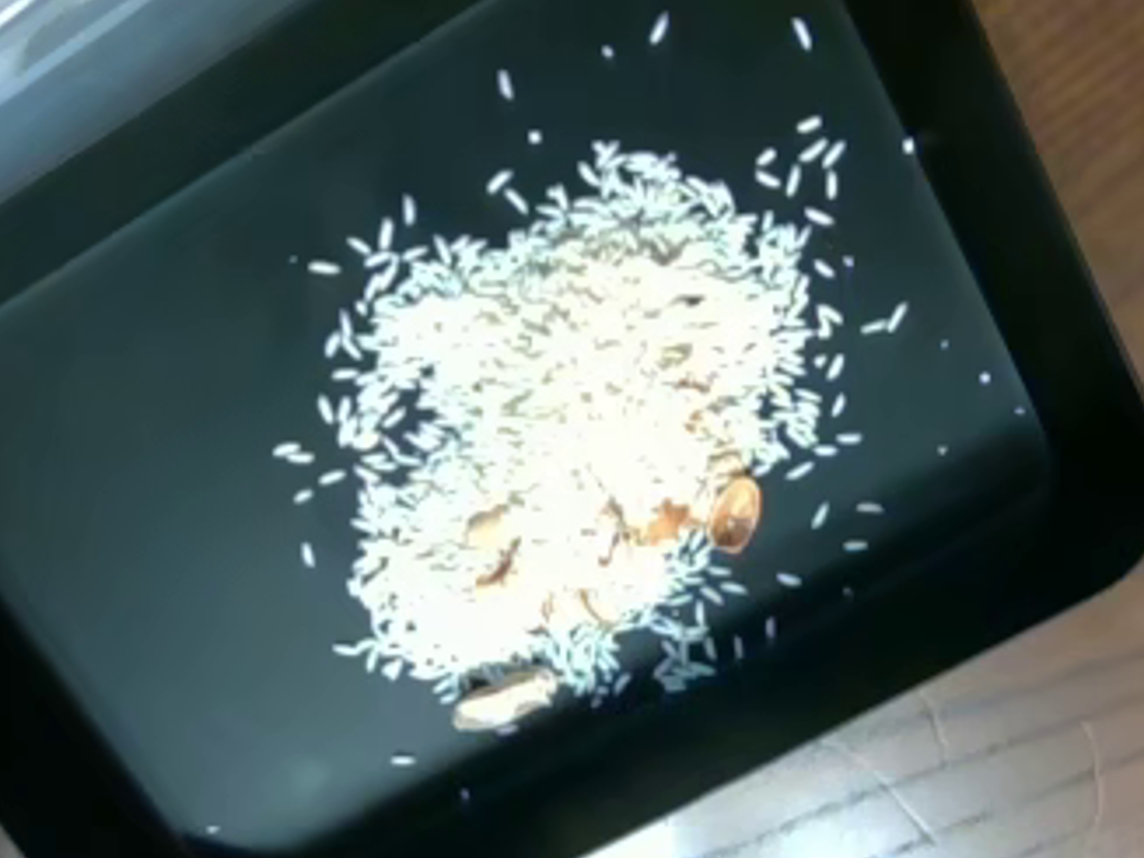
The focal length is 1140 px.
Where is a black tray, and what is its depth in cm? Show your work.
Pixel: (8, 432)
Opposite edges: (256, 47), (650, 817)
Size in the image = sqrt((650 - 256)^2 + (817 - 47)^2) = 865 px
Real size ≈ 19.8 cm
Distance = focal length * real size / size in the image = 1140 * 19.8 / 865 = 26.1 cm
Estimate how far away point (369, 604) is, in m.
0.29
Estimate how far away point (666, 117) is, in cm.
25.7
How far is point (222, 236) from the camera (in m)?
0.26
